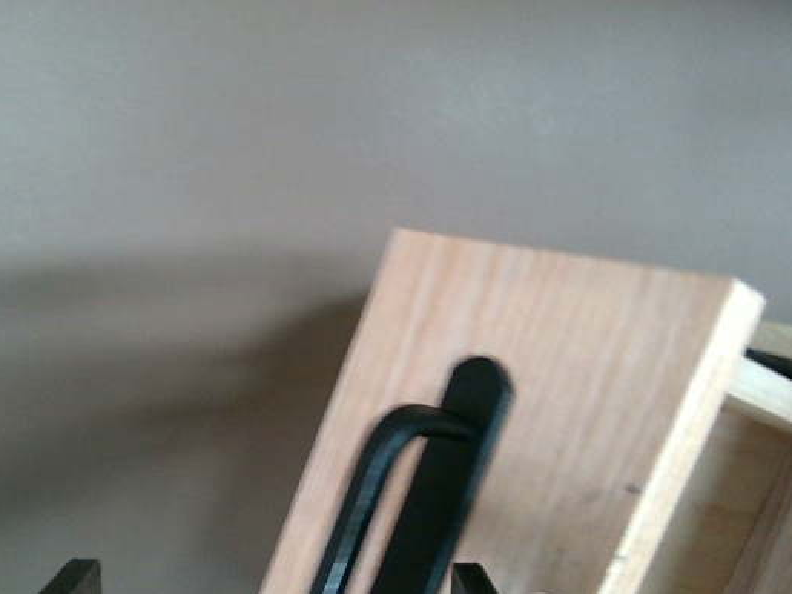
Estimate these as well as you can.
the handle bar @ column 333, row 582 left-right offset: 17 mm right
